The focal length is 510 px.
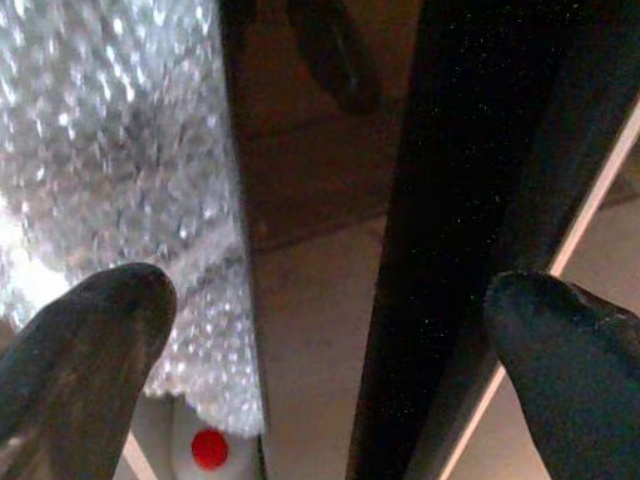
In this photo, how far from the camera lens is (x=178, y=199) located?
0.440ft

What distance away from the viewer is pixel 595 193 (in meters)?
0.096

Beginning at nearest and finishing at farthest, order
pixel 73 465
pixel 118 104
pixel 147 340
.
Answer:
1. pixel 73 465
2. pixel 147 340
3. pixel 118 104

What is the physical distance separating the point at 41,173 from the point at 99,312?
0.071 meters

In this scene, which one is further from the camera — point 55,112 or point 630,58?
point 55,112

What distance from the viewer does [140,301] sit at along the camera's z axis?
82 mm

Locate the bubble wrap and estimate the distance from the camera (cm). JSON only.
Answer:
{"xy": [54, 134], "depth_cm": 11.9}

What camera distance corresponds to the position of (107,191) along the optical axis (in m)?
0.129

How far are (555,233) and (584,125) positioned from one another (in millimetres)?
22

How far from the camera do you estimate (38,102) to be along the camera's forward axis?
0.113m

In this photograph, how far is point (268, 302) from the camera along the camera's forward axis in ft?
0.387

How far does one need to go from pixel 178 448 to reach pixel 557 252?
558mm

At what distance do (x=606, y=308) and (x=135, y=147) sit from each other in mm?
106

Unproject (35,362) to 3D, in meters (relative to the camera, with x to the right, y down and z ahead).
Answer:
(-0.035, 0.015, 0.060)

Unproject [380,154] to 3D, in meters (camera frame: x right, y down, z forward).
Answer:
(0.012, -0.016, 0.099)

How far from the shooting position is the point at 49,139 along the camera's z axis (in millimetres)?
119

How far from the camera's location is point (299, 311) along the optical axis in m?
0.124

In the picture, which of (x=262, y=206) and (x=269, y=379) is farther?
(x=269, y=379)
